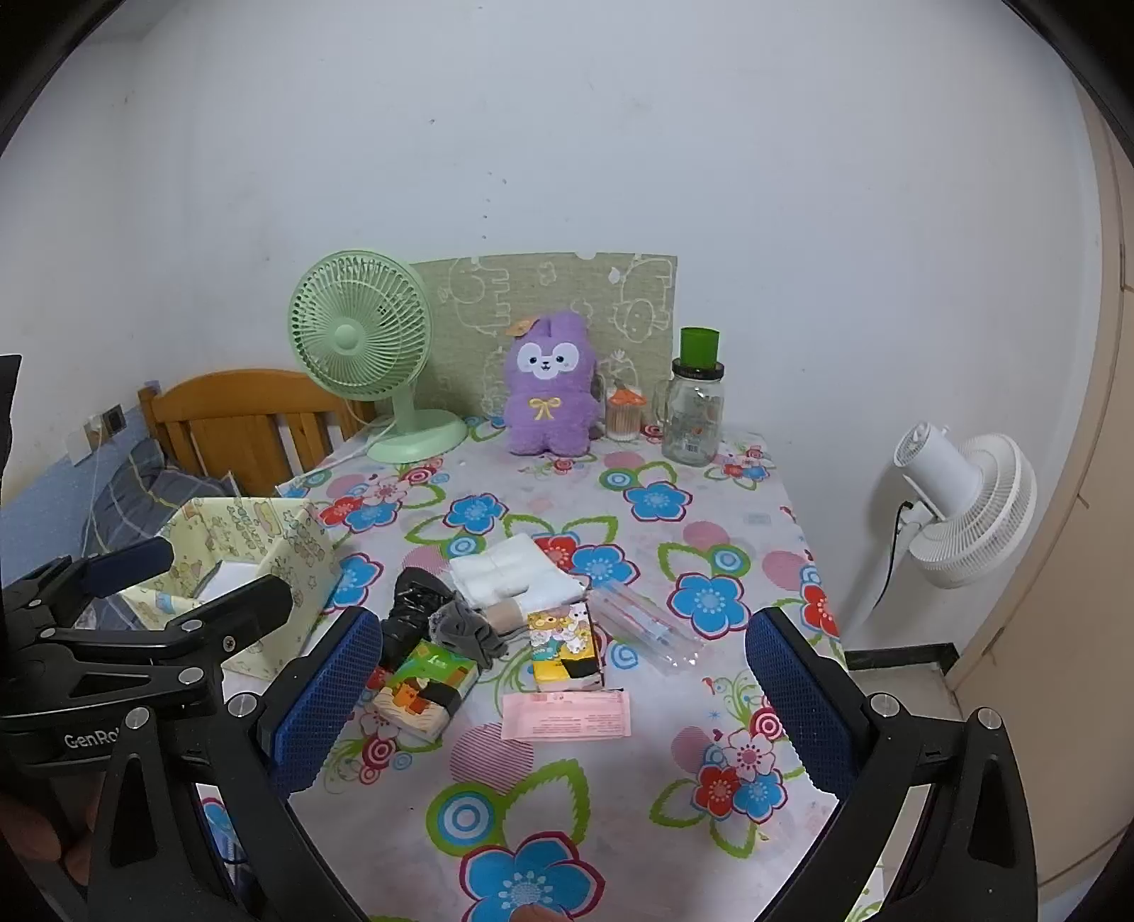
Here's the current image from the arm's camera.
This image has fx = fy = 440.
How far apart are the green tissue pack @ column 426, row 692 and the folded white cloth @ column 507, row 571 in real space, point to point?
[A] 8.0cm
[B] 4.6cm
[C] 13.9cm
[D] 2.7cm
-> C
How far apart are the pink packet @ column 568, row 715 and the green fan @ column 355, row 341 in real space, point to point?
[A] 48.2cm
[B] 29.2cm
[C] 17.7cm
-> A
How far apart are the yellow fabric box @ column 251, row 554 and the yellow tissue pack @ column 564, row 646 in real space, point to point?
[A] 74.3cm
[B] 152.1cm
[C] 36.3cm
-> C
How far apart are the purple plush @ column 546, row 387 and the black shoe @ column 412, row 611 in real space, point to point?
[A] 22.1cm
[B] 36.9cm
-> B
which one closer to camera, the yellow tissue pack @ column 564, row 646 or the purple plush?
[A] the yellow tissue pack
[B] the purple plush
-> A
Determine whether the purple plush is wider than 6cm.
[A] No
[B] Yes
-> B
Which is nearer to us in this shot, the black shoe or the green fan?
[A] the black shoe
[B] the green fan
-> A
